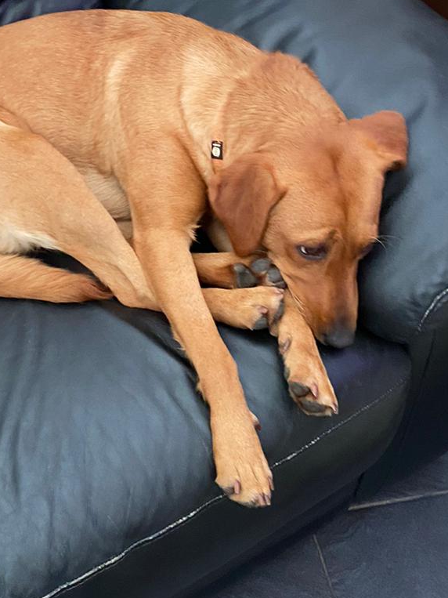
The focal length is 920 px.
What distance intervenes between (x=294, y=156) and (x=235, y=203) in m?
0.12

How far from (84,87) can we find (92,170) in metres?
0.16

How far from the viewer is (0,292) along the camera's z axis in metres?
1.51

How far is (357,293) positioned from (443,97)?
0.37 metres

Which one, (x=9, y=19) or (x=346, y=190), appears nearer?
(x=346, y=190)

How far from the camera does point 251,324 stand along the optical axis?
147 cm

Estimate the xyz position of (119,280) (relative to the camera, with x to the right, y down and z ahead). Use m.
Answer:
(-0.17, -0.03, 1.54)

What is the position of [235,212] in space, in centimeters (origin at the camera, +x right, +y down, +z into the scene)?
(2, -13, 140)

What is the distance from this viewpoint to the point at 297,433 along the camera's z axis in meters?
1.41

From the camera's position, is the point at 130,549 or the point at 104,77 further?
the point at 104,77

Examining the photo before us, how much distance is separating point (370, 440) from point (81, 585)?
53 cm

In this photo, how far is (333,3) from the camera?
5.69 feet

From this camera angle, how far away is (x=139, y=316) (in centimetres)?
151

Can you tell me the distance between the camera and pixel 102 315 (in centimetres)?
149

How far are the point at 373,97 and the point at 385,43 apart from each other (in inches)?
4.9

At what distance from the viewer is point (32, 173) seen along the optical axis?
1.56 meters

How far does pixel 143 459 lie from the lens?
4.31ft

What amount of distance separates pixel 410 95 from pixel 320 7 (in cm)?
30

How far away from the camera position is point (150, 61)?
5.34ft

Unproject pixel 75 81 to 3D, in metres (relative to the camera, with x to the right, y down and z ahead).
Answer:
(-0.27, -0.40, 1.65)

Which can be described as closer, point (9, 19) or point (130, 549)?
point (130, 549)
